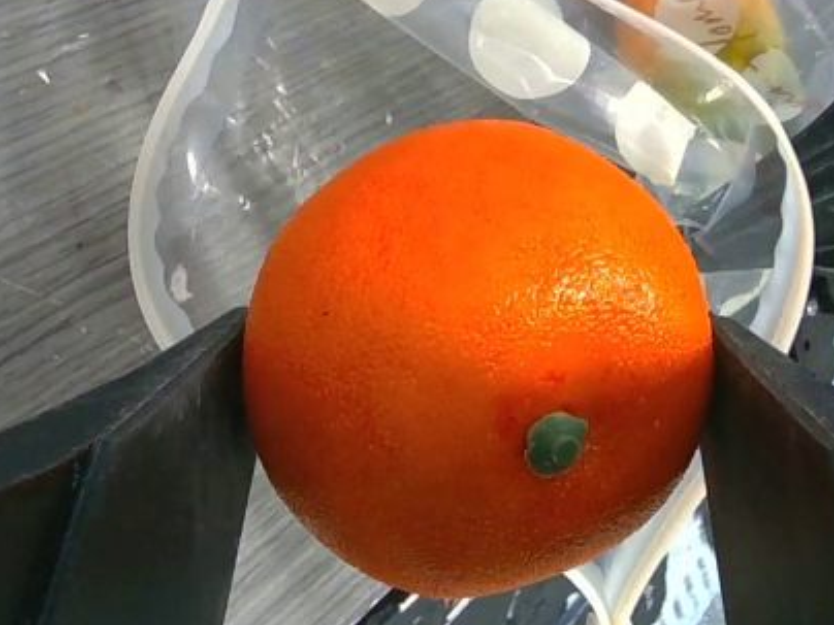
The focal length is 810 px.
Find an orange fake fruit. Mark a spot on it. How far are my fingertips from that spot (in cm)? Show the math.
Where the fingertips would meet: pixel (473, 331), depth ≈ 14.9 cm
Orange fake fruit: pixel (479, 351), depth ≈ 10.7 cm
Forward = object depth − fingertip depth = 10.7 − 14.9 = -4.2 cm
Right of the fingertips ≈ 0.1 cm
Down from the fingertips ≈ -0.2 cm
Distance = √(forward² + right² + down²) = √((-4.2)² + 0.1² + (-0.2)²) = 4.2 cm
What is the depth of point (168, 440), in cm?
10.0
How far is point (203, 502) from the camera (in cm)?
11.3
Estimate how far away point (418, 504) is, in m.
0.109
